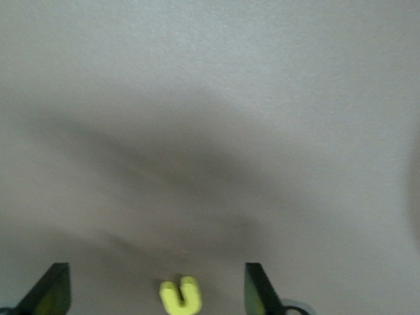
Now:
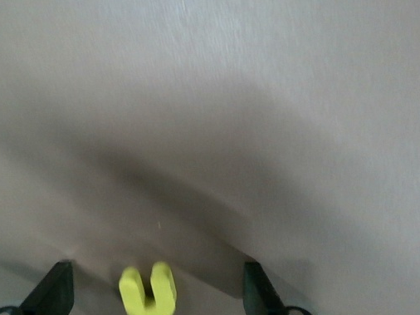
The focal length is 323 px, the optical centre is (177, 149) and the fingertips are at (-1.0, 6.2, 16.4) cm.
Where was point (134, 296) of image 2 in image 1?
[171, 300]
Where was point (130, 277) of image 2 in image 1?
[167, 288]
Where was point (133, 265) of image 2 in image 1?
[167, 278]
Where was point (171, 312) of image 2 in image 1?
[198, 307]
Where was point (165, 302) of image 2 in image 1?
[193, 300]
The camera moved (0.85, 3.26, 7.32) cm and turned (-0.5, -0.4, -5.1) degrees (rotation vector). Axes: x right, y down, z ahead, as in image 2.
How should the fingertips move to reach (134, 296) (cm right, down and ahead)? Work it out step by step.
In image 1: (171, 300)
Lens distortion: small
With the camera's turn undone = (171, 300) rotated by (0.5, 0.4, 5.1) degrees = (160, 296)
Shift in x = 160 - 134 = 26 px
Pixels from centre = 160 - 177 = -17 px
Depth = (focal length * move right - pixels from centre * move ahead) / shift = (323 * 0.85 - (-17) * 7.32) / 26 = (274.55 - (-124.44)) / 26 = 398.99 / 26 = 15.3 cm
Right of the camera = (x - centre x) * depth / focal length = (134 - 177) * 15.3 / 323 = -2.0 cm
Down from the camera = (y - centre y) * depth / focal length = (296 - 149) * 15.3 / 323 = 7.0 cm
Offset = (right, down, depth) - fingertips = (-2.0, 7.0, 15.3) - (-1.0, 6.2, 16.4) = (-1.0, 0.8, -1.1) cm
Is that point where the fingertips would close? yes
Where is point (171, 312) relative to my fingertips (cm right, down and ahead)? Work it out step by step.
In image 1: (198, 307)
Lens distortion: small
With the camera's turn undone = (198, 307) rotated by (0.5, 0.4, 5.1) degrees = (186, 305)
Shift in x = 186 - 171 = 15 px
Pixels from centre = 186 - 177 = 9 px
Depth = (focal length * move right - pixels from centre * move ahead) / shift = (323 * 0.85 - 9 * 7.32) / 15 = (274.55 - 65.88) / 15 = 208.67 / 15 = 13.9 cm
Right of the camera = (x - centre x) * depth / focal length = (171 - 177) * 13.9 / 323 = -0.3 cm
Down from the camera = (y - centre y) * depth / focal length = (312 - 149) * 13.9 / 323 = 7.0 cm
Offset = (right, down, depth) - fingertips = (-0.3, 7.0, 13.9) - (-1.0, 6.2, 16.4) = (0.7, 0.8, -2.5) cm
Is that point where the fingertips would close? maybe
